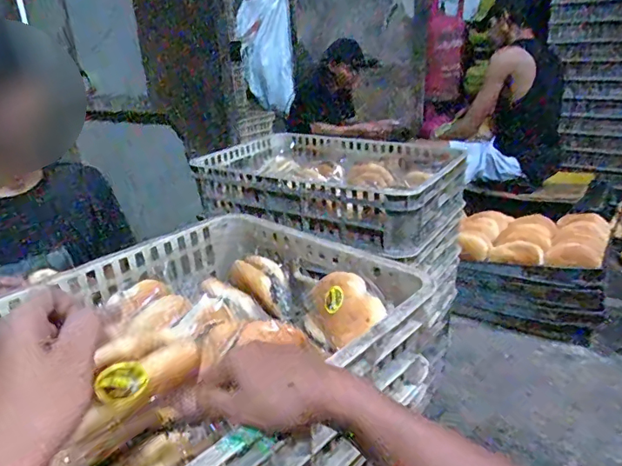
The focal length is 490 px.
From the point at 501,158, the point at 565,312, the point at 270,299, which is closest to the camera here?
the point at 270,299

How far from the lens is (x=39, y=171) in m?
1.001

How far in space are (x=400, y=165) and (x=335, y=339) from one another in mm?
892

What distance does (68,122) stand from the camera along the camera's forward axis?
1021 millimetres

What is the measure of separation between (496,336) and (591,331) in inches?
11.38

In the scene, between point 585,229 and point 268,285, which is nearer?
point 268,285

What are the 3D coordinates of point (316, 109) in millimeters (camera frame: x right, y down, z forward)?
(31, -721, 2861)

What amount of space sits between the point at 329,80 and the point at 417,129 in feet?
1.877

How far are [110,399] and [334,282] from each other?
36.5 centimetres

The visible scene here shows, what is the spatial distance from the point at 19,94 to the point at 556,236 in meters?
1.620

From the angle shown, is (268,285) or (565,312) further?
(565,312)

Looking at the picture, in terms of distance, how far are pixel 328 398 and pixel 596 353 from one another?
4.816ft

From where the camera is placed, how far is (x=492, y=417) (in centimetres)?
136.7

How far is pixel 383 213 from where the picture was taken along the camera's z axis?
996mm

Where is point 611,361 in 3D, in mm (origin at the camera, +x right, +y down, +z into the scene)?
(943, 402, 1528)

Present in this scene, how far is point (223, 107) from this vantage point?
1.688 m

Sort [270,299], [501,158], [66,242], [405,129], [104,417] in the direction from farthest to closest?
[405,129]
[501,158]
[66,242]
[270,299]
[104,417]

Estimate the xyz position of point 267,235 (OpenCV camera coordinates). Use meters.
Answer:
(-0.072, 0.004, 0.805)

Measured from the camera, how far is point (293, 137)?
1529 millimetres

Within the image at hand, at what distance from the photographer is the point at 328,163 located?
1455mm

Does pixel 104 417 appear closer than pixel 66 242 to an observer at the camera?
Yes

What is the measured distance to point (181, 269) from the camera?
0.778 metres

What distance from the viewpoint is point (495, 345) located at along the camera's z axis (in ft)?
5.210
